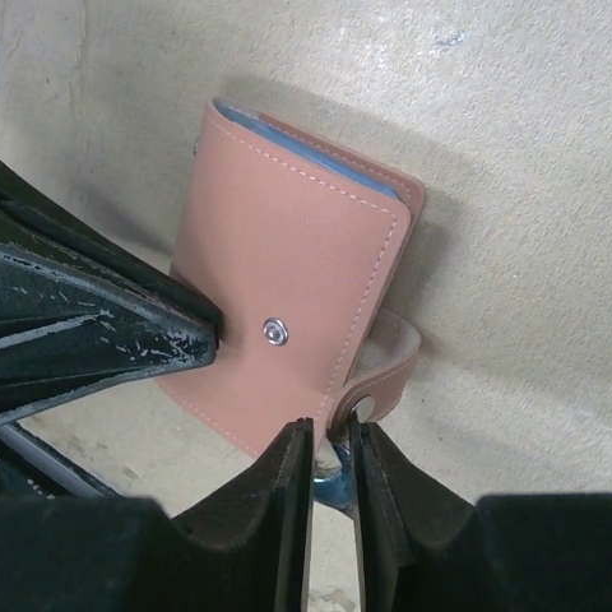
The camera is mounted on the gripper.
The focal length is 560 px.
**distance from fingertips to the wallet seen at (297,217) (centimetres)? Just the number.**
6.3

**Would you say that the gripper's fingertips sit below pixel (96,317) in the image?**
yes

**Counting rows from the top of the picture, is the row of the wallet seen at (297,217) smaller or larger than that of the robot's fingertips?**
smaller

